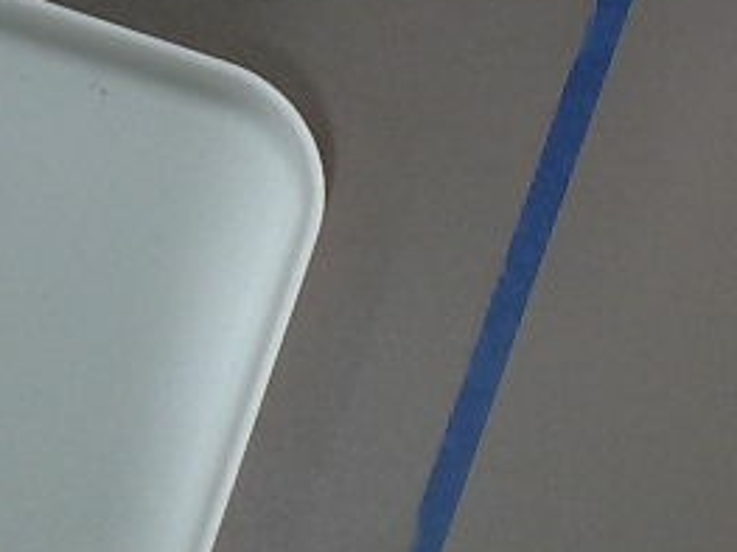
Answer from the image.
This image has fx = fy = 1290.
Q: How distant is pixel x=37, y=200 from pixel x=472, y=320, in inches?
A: 5 in
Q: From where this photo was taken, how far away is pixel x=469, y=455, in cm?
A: 37 cm
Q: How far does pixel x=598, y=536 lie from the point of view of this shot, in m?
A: 0.38 m
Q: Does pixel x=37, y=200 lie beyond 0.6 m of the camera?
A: no
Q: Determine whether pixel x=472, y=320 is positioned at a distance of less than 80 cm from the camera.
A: yes
